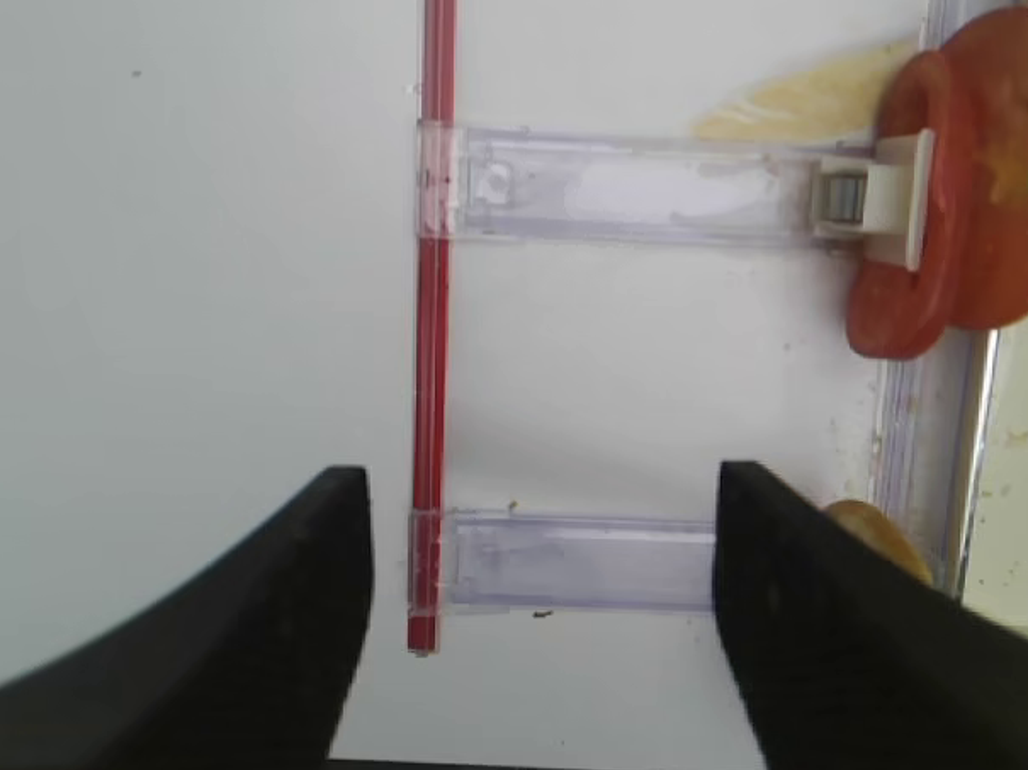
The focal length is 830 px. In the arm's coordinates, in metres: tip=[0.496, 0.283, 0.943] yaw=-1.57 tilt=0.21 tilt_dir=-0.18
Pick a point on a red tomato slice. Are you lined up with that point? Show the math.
Red tomato slice: at (898, 310)
Going straight down, the gripper lands at: (518, 328)
Error right in the picture ≈ 0.112 m
Error up in the picture ≈ 0.012 m
Picture right, in the arm's axes = (cos(yaw), sin(yaw)) = (cos(-1.57), sin(-1.57)) = (0.001, -1.000)
Picture up, in the arm's axes = (-sin(yaw), cos(yaw)) = (1.000, 0.001)
Move = error right × picture right + error up × picture up = 0.112 × (0.001, -1.000) + 0.012 × (1.000, 0.001) = (0.012, -0.112) m
Goal = tip + move = (0.496, 0.283) + (0.012, -0.112) = (0.508, 0.171) m
Length of the move = √(0.012² + (-0.112)²) = 0.113 m
Lined up (within 0.02 m)? 0.113 ≥ 0.02, so no
